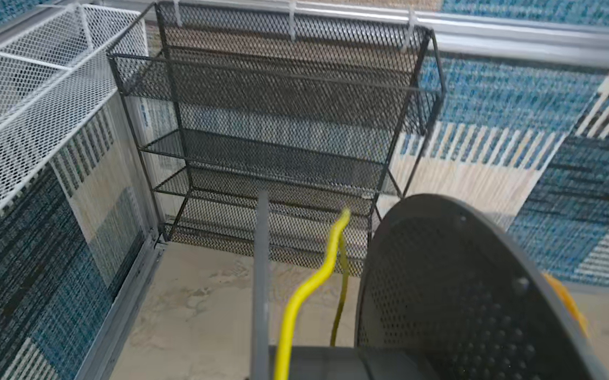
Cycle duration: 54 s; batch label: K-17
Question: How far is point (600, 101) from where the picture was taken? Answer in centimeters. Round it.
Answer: approx. 51cm

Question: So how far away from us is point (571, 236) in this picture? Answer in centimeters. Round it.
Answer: approx. 66cm

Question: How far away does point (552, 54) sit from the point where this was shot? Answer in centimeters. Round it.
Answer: approx. 43cm

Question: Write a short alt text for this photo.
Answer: A tiered mesh rack stands against a patterned blue and cream backdrop, with a yellow strand and a dark perforated disc in the foreground.

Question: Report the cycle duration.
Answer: 54 s

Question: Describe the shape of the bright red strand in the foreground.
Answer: The strand in the foreground is yellow rather than red, and it is thin and gently curved.

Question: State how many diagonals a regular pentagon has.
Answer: A regular pentagon has five diagonals.

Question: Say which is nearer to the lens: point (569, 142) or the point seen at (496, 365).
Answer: the point seen at (496, 365)

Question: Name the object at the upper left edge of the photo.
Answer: A white wire mesh basket or rack

